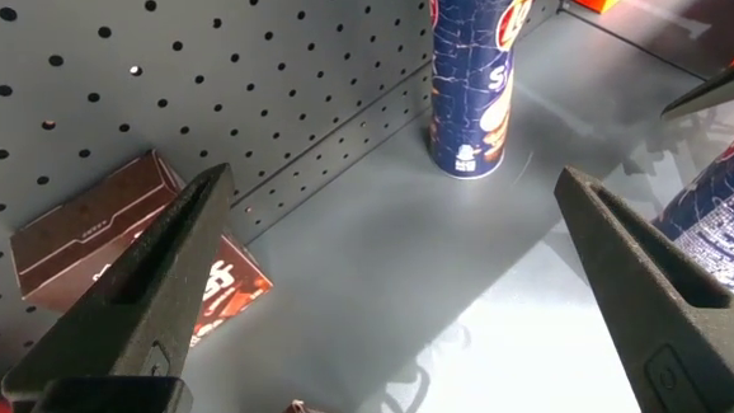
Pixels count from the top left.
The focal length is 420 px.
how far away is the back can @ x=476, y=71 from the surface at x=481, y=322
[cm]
18.1 cm
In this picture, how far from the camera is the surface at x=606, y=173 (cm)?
36.8 cm
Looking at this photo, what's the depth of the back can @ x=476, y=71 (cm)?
26.5 cm
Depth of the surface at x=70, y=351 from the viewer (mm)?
67 mm
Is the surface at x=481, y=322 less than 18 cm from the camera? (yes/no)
No
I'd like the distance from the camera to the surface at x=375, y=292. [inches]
13.4 in
